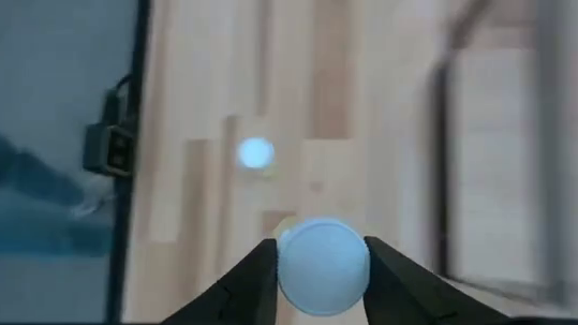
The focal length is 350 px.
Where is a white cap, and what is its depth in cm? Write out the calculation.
Location: (323, 269)
Opposite edges: (323, 218), (323, 315)
Span in the image = 315 - 218 = 97 px
Real span ≈ 2.6 cm
Distance = focal length · real span / span in the image = 350 · 2.6 / 97 = 9.4 cm
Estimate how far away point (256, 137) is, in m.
0.362
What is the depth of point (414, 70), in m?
0.347
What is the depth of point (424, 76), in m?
0.345
